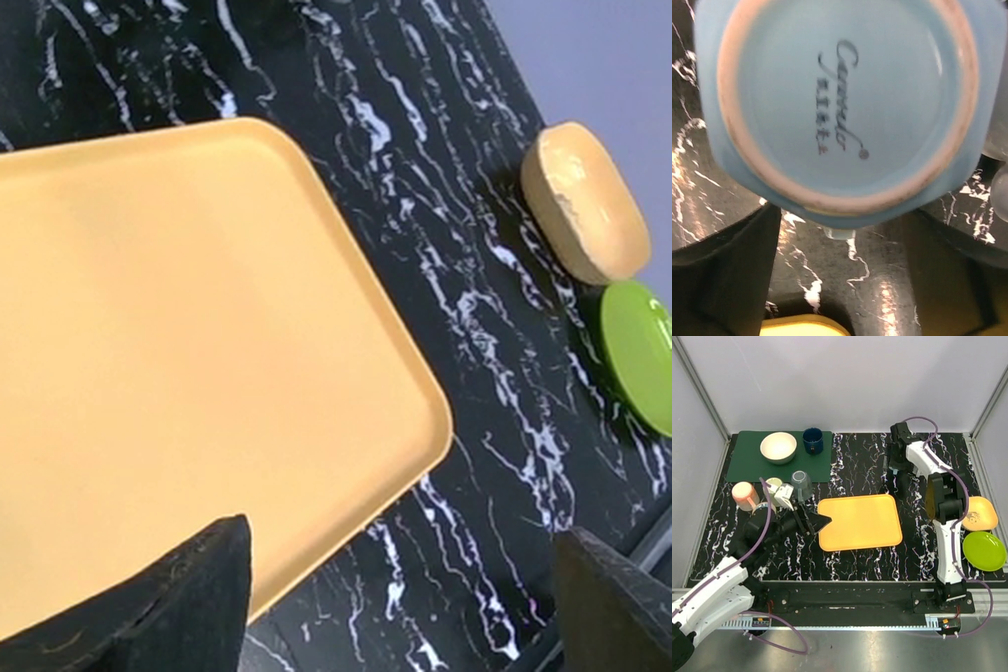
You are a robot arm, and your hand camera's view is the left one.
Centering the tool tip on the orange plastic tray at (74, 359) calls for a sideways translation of 142 millimeters to the left.
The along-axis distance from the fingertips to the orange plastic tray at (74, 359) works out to 154 millimeters.
